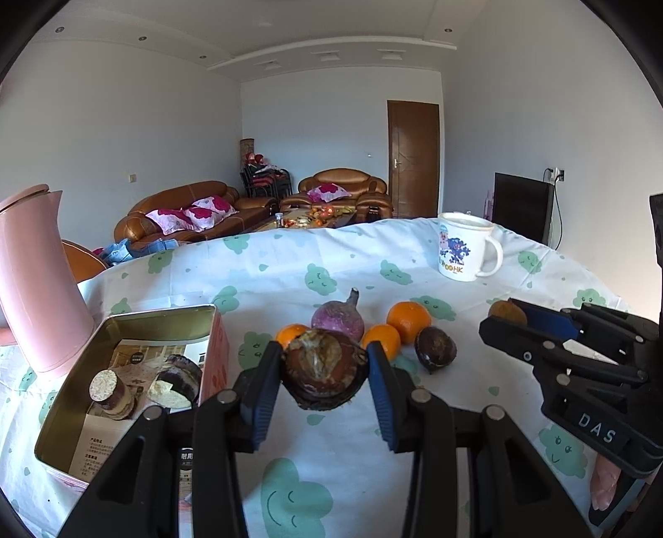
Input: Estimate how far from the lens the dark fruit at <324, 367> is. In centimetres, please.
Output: Maybe 9.9cm.
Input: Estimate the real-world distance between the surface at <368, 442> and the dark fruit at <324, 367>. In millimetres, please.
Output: Approximately 99mm.
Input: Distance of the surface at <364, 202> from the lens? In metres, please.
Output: The surface at <364, 202> sits about 3.274m away.
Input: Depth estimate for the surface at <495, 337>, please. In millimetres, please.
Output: It's about 122mm away.
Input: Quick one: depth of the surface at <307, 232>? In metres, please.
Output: About 0.424m.
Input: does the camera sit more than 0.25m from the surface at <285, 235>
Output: yes
